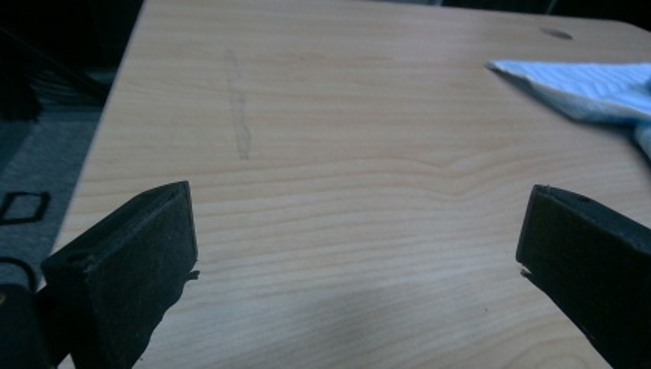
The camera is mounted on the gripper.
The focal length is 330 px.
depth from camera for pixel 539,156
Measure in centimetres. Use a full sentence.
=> Pixel 539,156 has a depth from the camera of 23.7 cm.
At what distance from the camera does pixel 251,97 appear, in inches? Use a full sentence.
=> Pixel 251,97 is at a depth of 9.5 in.
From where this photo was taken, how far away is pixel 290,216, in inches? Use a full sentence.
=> The camera is separated from pixel 290,216 by 6.6 in.
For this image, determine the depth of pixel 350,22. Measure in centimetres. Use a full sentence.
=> The range from the camera to pixel 350,22 is 39.0 cm.
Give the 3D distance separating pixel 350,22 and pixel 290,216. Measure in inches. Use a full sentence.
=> The 3D distance between pixel 350,22 and pixel 290,216 comes to 12.1 in.
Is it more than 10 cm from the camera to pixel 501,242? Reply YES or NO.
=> YES
